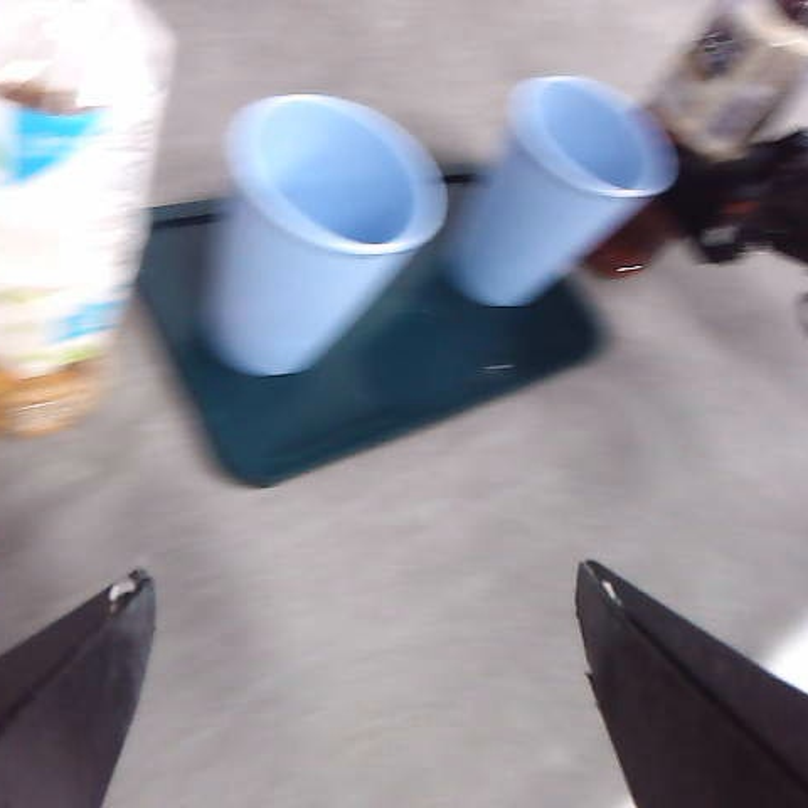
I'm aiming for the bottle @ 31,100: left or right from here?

left

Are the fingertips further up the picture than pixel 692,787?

Yes.

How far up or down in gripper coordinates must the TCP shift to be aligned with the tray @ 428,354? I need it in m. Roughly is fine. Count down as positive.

0.05

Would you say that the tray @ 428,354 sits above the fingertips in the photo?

Yes.

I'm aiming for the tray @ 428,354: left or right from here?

right

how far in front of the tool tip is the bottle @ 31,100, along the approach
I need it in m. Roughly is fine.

0.10

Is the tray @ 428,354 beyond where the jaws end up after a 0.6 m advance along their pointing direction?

No.

